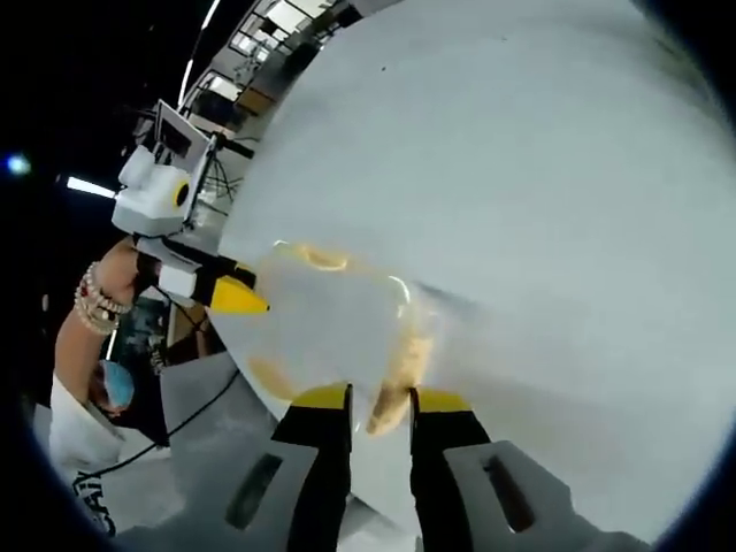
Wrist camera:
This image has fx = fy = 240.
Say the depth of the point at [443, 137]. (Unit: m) 0.215 meters
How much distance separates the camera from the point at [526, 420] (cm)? 12.7 centimeters
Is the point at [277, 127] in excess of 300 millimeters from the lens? yes
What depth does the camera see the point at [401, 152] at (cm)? 24.6 centimeters
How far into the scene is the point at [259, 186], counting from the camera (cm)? 50.1 centimeters
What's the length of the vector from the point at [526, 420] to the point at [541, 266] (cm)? 11.1 centimeters
